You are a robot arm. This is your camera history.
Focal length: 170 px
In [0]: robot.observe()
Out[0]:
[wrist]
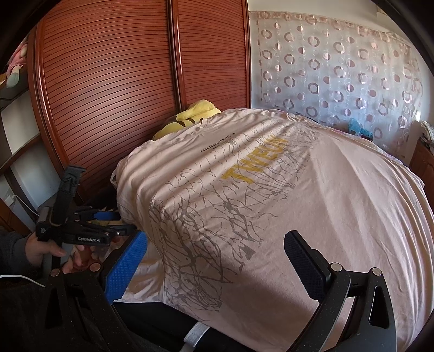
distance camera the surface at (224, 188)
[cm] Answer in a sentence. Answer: The surface at (224, 188) is at a depth of 23.6 centimetres.
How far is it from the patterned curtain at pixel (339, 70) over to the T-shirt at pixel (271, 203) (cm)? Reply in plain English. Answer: Straight-line distance, the patterned curtain at pixel (339, 70) to the T-shirt at pixel (271, 203): 205.9 centimetres.
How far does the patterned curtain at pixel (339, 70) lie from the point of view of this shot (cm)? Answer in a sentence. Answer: In this image, the depth of the patterned curtain at pixel (339, 70) is roughly 115.2 centimetres.
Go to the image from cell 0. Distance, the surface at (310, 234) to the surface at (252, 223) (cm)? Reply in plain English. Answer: Straight-line distance, the surface at (310, 234) to the surface at (252, 223): 7.1 centimetres.
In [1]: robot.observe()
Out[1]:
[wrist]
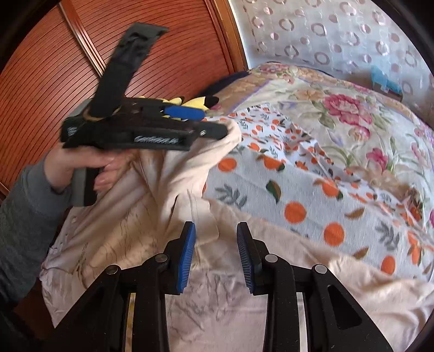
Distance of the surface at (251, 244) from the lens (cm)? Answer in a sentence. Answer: Seen from the camera, the surface at (251, 244) lies at a depth of 8.8 centimetres.
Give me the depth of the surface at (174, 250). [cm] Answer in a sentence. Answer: The surface at (174, 250) has a depth from the camera of 8.3 centimetres.
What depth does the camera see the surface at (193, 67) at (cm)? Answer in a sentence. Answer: The scene depth at the surface at (193, 67) is 71.2 centimetres.
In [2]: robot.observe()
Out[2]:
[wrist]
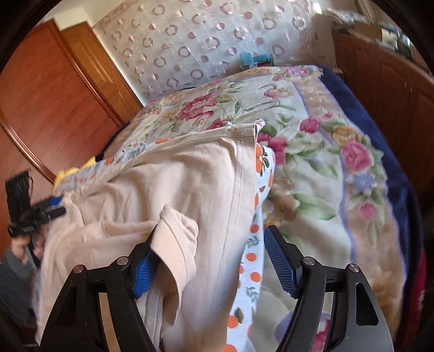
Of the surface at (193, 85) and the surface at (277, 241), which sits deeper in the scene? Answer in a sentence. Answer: In terms of distance to the camera, between the surface at (193, 85) and the surface at (277, 241) the larger belongs to the surface at (193, 85).
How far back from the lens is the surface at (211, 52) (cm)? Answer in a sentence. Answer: In camera coordinates, the surface at (211, 52) has a depth of 134.7 centimetres.
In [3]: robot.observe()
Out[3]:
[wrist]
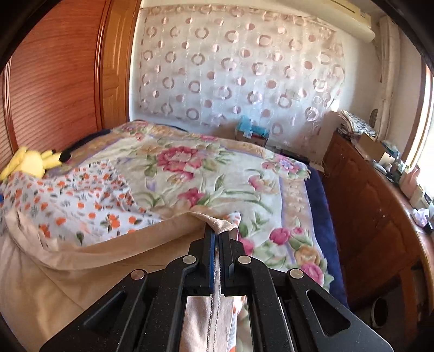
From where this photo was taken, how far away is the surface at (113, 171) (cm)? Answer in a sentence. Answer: The distance from the camera to the surface at (113, 171) is 69.6 centimetres.
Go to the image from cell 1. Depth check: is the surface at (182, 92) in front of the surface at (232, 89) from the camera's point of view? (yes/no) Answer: no
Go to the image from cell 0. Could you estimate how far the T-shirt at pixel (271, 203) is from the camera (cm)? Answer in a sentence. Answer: Along the camera's viewing axis, the T-shirt at pixel (271, 203) is 20.9 centimetres out.
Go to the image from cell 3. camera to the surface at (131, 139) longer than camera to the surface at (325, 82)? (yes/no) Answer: no
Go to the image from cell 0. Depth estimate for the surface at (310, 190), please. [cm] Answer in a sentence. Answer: Relative to the camera, the surface at (310, 190) sits at a depth of 22.2 centimetres.
